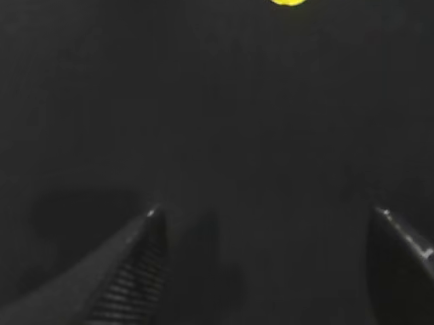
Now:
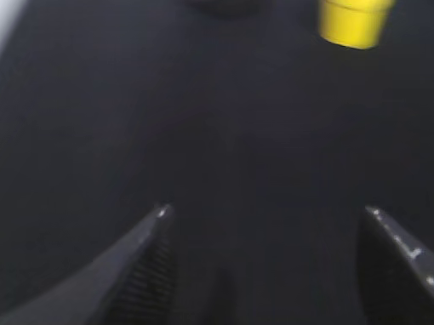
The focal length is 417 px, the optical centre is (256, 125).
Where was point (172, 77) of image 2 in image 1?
[99, 66]
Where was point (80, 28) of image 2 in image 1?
out of view
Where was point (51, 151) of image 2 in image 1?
out of view
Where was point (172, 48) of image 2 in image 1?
[93, 28]
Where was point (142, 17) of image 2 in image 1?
out of view
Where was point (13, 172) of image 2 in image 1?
out of view
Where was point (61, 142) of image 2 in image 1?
out of view
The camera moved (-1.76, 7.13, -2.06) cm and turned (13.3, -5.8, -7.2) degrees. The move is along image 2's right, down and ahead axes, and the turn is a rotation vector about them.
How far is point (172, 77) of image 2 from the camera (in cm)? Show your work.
In image 1: (99, 66)
Lens distortion: small
With the camera's turn undone = (99, 66) rotated by (-13.3, 5.8, 7.2) degrees = (149, 148)
Parallax in y = 148 - 77 = 71 px
Pixels from centre = 148 - 125 = 23 px
Depth = (focal length · move down - pixels from centre · move ahead) / parallax = (417 · 7.13 - 23 · (-2.06)) / 71 = (2973.21 - (-47.38)) / 71 = 3020.59 / 71 = 42.5 cm
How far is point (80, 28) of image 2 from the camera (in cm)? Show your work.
In image 1: out of view, so can't triangulate
Depth ≈ 48.1 cm
